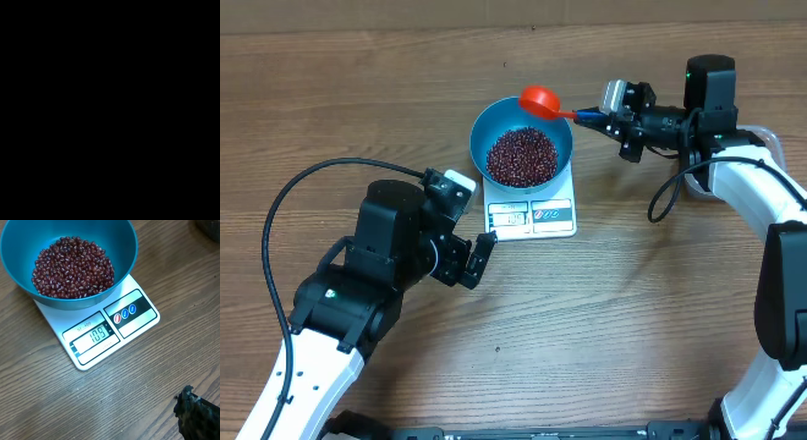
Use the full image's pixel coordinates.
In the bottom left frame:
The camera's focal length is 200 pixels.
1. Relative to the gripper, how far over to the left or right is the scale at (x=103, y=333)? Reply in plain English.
The left-right offset of the scale at (x=103, y=333) with respect to the end effector is 1.0 inches to the right.
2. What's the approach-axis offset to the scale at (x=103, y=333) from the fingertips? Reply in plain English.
In the pointing direction, the distance still to close between the jaws and the scale at (x=103, y=333) is 7.5 inches.
